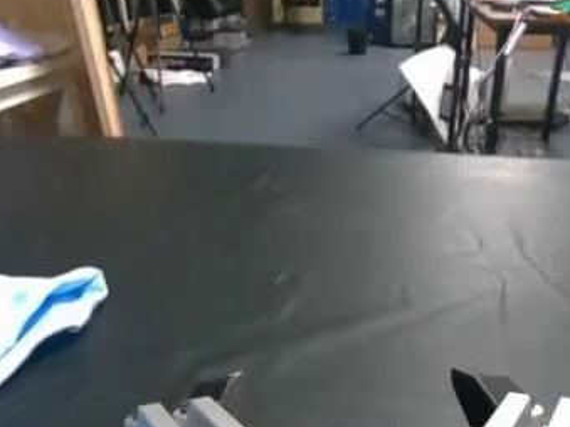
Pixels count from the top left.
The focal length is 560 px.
### The spot at [506, 24] or the spot at [88, 9]: which one is farther away from the camera? Answer in a sentence.
The spot at [506, 24] is the farther one.

### Camera-wise, the spot at [429, 133] or the spot at [318, 365], which is closer? Answer in a sentence.
The spot at [318, 365] is closest.

### What distance separates the spot at [443, 409] from the camera? Answer in a sentence.
Its depth is about 24.5 cm.

### Guess how far the spot at [192, 187] is from the lens. Answer in a sentence.
The depth is 49.6 cm.

### How far away from the viewer does the spot at [560, 110] sit? Tell me briefly.
About 342.6 cm.

### What's the straight distance from the spot at [192, 187] over to the spot at [429, 133]? Answer in a sentence.
My estimate is 296.1 cm.

